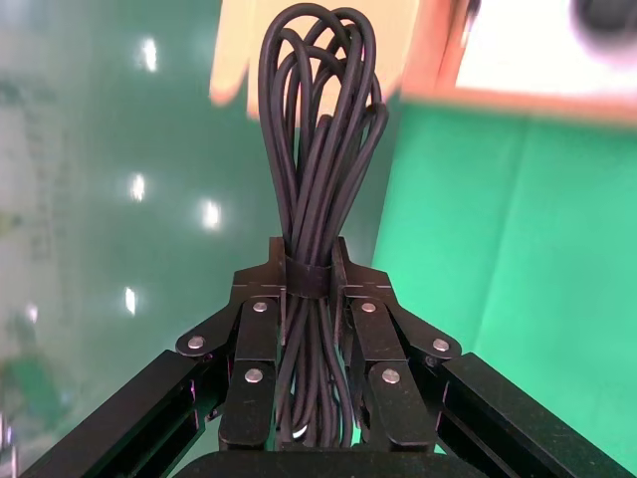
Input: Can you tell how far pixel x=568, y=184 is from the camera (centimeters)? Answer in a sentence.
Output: The camera sees pixel x=568, y=184 at a depth of 32.7 centimeters.
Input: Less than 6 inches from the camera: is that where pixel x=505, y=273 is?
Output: no
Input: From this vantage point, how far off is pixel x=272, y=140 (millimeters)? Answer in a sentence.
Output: From the lens, pixel x=272, y=140 is about 151 millimeters away.
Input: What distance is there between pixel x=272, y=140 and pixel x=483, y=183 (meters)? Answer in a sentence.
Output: The distance of pixel x=272, y=140 from pixel x=483, y=183 is about 0.258 meters.
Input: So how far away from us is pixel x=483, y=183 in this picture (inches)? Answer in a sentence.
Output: Measured from the camera, pixel x=483, y=183 is 14.2 inches away.
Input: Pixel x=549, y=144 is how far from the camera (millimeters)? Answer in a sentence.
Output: The z-distance from the camera to pixel x=549, y=144 is 332 millimeters.
